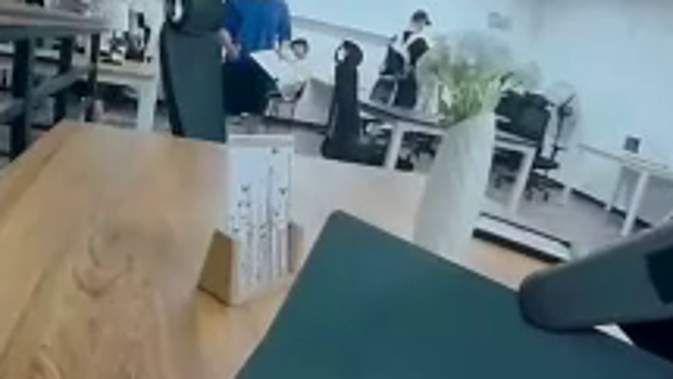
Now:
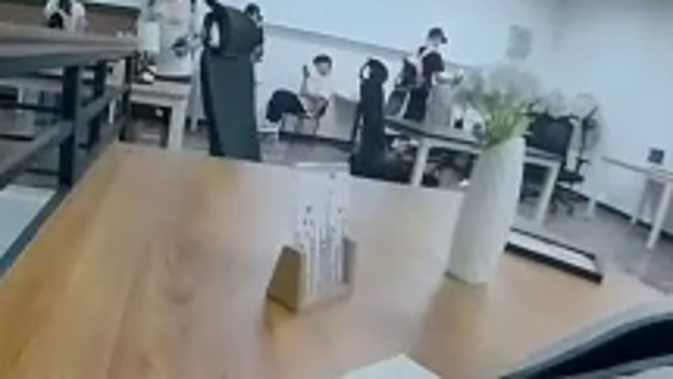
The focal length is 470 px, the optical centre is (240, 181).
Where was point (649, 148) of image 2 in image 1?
[625, 136]
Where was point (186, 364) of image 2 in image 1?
[87, 363]
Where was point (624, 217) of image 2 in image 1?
[599, 205]
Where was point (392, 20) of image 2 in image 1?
[371, 3]
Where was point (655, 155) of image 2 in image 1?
[631, 143]
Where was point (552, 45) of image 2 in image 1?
[531, 33]
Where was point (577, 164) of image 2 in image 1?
[553, 151]
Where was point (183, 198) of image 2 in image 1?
[122, 179]
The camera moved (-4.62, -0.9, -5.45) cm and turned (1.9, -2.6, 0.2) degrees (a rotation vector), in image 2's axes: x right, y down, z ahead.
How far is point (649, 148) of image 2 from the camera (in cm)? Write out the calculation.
In image 1: (625, 136)
Lens distortion: too large to triangulate
Depth by eye ~ 486.8 cm
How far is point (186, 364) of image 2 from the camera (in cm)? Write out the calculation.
In image 1: (87, 363)
Lens distortion: too large to triangulate
Depth by eye ~ 34.5 cm
